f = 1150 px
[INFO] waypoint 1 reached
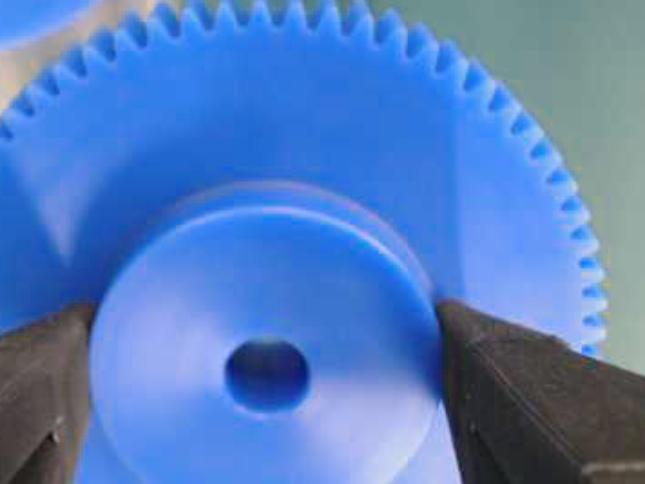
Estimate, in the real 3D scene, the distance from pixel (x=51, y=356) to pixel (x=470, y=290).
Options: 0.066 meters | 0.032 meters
0.066 meters
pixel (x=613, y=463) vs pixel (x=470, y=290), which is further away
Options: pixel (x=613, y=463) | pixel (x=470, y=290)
pixel (x=470, y=290)
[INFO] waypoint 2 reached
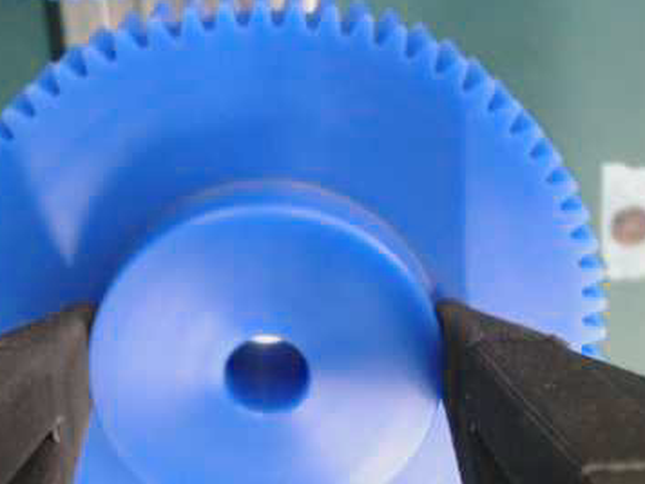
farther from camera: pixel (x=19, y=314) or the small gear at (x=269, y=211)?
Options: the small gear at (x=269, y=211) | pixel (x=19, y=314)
pixel (x=19, y=314)
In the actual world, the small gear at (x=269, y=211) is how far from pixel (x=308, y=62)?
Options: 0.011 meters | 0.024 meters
0.024 meters
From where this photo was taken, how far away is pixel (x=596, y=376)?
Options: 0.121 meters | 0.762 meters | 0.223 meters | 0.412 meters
0.121 meters
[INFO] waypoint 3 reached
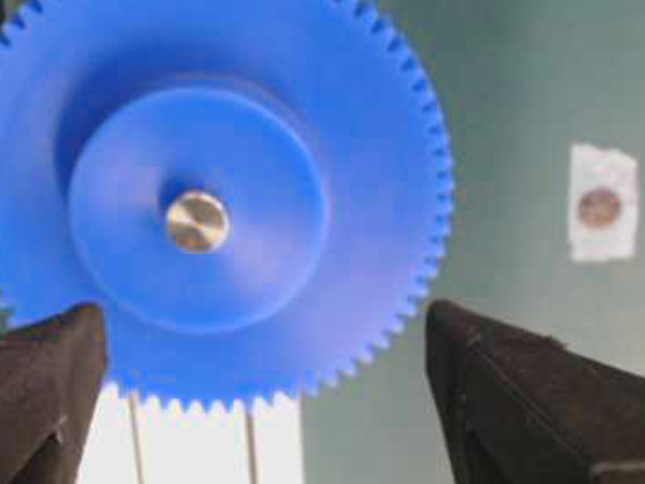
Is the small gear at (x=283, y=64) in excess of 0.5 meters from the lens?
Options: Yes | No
No
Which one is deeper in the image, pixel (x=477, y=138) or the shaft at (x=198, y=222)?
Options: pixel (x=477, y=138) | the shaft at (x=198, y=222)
pixel (x=477, y=138)
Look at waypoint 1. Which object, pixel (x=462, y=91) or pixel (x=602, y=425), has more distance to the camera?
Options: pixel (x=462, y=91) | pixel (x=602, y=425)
pixel (x=462, y=91)
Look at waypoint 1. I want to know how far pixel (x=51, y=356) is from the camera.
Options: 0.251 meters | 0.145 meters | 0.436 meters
0.145 meters
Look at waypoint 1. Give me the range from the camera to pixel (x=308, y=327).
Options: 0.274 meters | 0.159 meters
0.159 meters
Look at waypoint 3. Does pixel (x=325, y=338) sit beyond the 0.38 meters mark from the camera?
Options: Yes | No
No
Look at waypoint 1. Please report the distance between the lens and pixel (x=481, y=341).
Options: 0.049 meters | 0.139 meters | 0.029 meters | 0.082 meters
0.139 meters
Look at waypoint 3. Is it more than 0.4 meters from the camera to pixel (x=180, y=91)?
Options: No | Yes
No
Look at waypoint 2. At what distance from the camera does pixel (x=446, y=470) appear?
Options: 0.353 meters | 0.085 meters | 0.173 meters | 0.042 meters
0.173 meters
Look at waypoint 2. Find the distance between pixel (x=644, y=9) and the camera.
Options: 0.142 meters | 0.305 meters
0.305 meters
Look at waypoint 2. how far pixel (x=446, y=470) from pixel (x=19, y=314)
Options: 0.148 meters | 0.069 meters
0.069 meters
